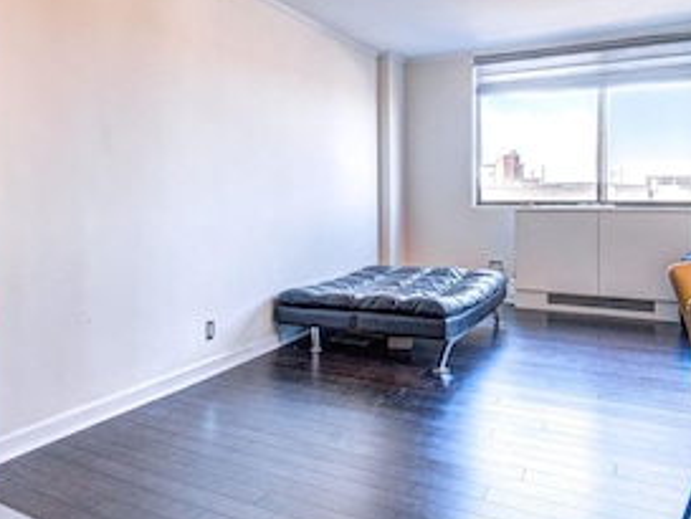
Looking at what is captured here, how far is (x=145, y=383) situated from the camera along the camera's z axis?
357 centimetres

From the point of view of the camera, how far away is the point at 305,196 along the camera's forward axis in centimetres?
545

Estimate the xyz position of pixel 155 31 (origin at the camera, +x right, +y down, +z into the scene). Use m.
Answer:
(-1.09, -1.31, 3.52)

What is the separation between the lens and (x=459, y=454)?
3.25 metres

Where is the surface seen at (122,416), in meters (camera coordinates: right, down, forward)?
(-1.18, 0.83, 3.34)

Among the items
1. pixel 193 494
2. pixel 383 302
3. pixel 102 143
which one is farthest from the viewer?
pixel 383 302

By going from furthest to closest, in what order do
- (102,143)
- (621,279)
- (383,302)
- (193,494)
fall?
(621,279)
(383,302)
(102,143)
(193,494)

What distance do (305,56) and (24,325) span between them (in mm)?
3475

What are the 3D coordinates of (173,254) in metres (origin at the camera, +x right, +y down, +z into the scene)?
(-1.03, -0.03, 3.76)

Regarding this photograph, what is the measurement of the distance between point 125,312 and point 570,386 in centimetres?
271

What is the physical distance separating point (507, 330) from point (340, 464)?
3337mm

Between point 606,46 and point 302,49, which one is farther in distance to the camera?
point 606,46

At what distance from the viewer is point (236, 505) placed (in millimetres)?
2554

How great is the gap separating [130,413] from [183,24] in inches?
90.8

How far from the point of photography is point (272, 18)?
484cm

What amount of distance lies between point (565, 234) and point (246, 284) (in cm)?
353

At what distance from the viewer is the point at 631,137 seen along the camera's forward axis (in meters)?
6.92

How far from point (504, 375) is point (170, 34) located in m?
3.00

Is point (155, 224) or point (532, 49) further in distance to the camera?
point (532, 49)

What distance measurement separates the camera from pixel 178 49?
3.74m

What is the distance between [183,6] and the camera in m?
3.76

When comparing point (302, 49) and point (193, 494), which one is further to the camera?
point (302, 49)

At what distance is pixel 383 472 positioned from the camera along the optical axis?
299 cm
